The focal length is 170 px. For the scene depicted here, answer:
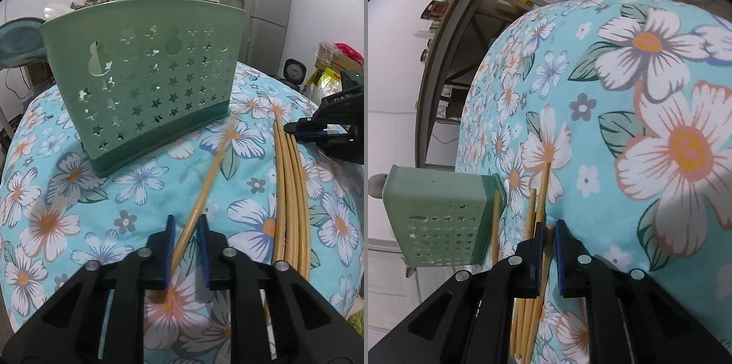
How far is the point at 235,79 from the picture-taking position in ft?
0.899

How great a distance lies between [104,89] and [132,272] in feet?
0.386

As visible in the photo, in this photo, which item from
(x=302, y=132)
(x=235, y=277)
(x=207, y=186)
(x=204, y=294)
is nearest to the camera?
(x=235, y=277)

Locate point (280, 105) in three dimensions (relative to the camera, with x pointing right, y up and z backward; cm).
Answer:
(16.2, 12.7, -23.2)

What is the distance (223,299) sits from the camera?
90 millimetres

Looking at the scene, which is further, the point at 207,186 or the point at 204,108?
the point at 204,108

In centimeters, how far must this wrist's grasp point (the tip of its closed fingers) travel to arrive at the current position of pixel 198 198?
2.1

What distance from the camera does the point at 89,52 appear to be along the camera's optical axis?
2.92 inches

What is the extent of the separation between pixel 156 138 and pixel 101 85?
0.081 metres

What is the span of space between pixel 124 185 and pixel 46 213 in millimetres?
84

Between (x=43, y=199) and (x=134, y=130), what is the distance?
0.383 ft

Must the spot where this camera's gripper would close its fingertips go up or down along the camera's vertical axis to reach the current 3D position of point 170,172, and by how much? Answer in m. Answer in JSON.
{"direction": "up", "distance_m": 0.040}

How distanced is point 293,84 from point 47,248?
1.984 meters

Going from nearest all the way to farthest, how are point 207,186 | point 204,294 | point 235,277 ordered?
point 235,277
point 204,294
point 207,186

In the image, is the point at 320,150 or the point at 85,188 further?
the point at 320,150

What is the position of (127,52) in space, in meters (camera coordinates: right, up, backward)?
(-0.039, 0.090, -0.090)

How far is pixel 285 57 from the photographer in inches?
59.23

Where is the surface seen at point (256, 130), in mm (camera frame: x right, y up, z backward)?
(91, 63, -188)

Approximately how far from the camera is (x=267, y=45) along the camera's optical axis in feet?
4.389

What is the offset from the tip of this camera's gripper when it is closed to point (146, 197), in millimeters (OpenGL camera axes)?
(-32, 20, -4)

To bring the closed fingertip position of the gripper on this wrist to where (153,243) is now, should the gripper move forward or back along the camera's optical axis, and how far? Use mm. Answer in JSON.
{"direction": "back", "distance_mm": 39}

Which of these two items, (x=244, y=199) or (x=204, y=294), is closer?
(x=204, y=294)

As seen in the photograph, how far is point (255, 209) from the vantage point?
12.9cm

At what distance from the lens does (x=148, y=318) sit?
83mm

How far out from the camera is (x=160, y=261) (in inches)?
3.08

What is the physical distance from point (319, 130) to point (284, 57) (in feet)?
7.808

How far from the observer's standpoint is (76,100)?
0.094 metres
